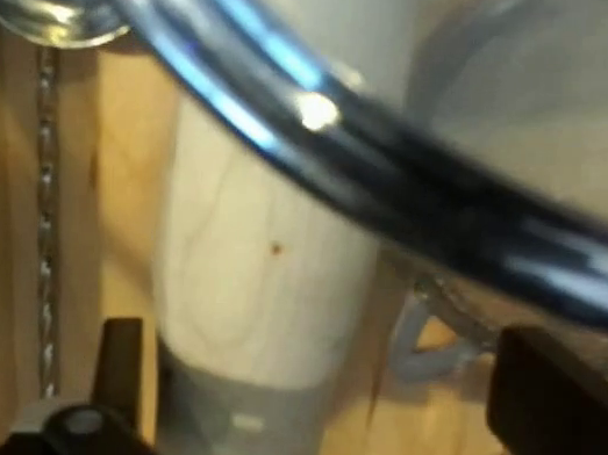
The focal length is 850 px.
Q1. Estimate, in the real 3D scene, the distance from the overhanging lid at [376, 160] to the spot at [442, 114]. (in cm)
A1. They're about 9.2 cm apart.

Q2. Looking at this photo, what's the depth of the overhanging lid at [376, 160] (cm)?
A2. Around 7.4 cm.

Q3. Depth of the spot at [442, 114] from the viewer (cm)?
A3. About 16.4 cm from the camera.

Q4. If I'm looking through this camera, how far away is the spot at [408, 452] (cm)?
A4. 18.4 cm, roughly.

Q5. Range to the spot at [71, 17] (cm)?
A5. About 15.2 cm from the camera.

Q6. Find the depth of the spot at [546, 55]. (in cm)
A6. 15.8 cm, roughly.

